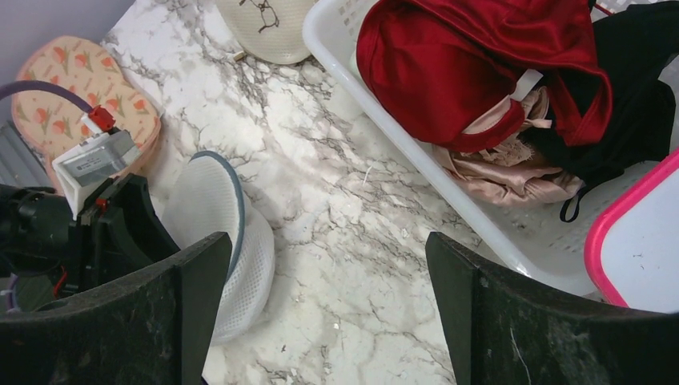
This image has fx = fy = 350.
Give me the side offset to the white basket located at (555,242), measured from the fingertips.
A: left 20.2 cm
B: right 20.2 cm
B
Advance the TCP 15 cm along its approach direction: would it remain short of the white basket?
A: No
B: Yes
A
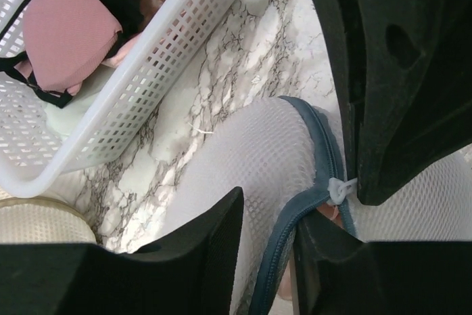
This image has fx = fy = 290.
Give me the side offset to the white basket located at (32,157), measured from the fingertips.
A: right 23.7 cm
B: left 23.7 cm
B
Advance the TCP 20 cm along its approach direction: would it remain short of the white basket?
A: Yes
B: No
B
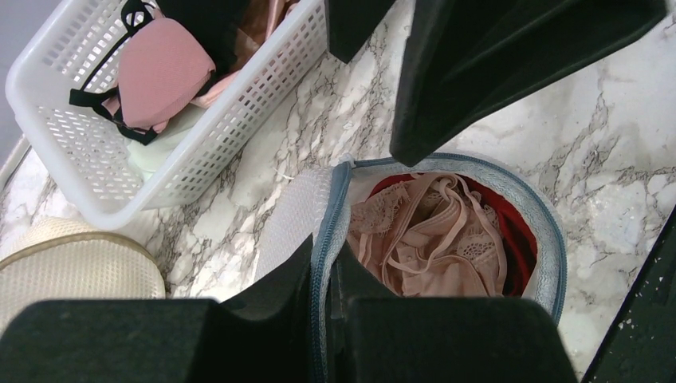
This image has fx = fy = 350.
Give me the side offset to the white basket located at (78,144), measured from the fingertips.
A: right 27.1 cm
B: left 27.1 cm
B
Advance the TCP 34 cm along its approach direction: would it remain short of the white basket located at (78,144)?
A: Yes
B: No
B
